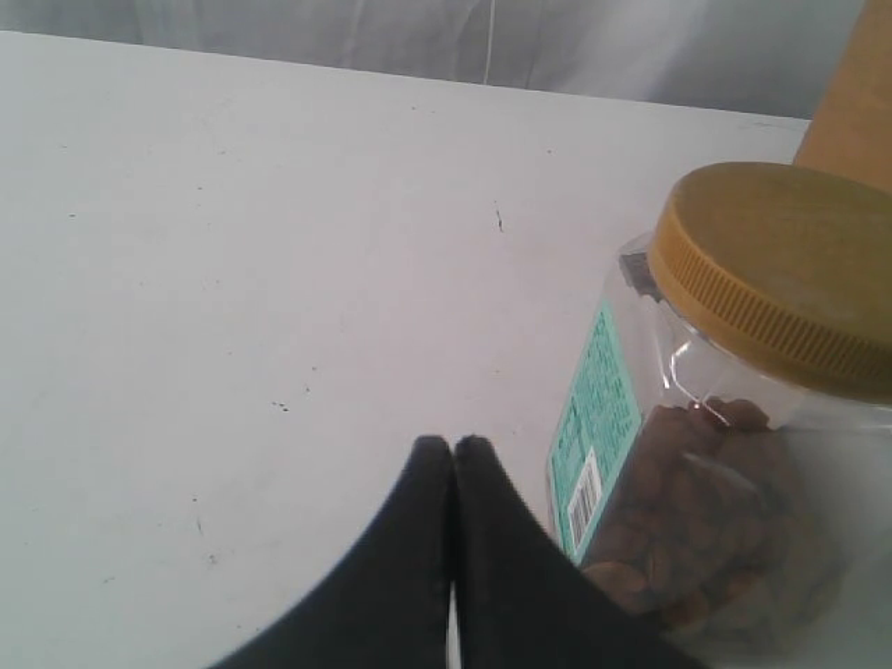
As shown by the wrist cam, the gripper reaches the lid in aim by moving up.
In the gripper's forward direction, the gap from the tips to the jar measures 60 millimetres.
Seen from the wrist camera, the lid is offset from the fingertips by 83 millimetres right.
